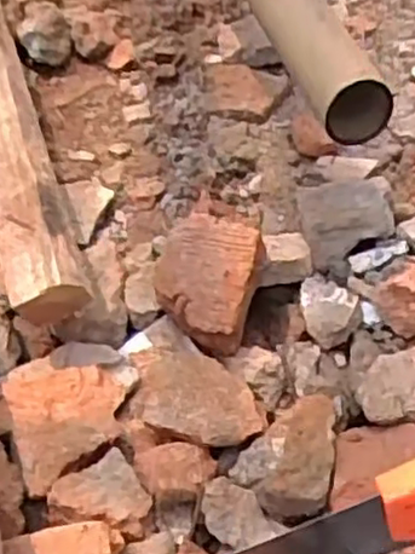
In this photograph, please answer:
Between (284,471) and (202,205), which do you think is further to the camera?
(202,205)

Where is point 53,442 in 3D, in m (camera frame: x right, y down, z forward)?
(-0.119, 0.128, 0.612)

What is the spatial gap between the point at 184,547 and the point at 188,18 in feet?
2.086

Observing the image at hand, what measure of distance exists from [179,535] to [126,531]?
47mm

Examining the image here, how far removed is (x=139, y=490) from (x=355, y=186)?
1.140ft

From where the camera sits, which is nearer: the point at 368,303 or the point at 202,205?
the point at 368,303

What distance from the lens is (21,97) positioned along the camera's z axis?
0.799m

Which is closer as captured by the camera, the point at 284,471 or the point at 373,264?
the point at 284,471

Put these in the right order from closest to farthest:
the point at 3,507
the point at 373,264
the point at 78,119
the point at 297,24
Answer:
the point at 3,507 < the point at 297,24 < the point at 373,264 < the point at 78,119

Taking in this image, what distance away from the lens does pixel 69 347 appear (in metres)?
0.677

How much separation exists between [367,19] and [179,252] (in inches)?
17.16

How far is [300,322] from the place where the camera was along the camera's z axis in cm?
73.4

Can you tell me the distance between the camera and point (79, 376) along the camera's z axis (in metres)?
0.662

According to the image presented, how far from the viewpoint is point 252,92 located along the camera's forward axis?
869mm

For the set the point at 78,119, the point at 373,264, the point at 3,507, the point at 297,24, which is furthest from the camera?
the point at 78,119

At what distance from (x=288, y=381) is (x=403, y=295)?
11.7 cm

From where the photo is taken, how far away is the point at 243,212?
816 mm

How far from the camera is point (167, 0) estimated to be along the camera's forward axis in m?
1.020

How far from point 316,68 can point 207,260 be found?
6.61 inches

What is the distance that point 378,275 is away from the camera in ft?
2.421

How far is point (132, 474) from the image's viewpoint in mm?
603

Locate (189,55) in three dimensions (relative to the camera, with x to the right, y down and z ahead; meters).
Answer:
(-0.020, -0.238, 0.948)

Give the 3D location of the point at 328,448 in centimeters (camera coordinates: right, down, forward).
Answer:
(9.2, 13.1, 60.2)
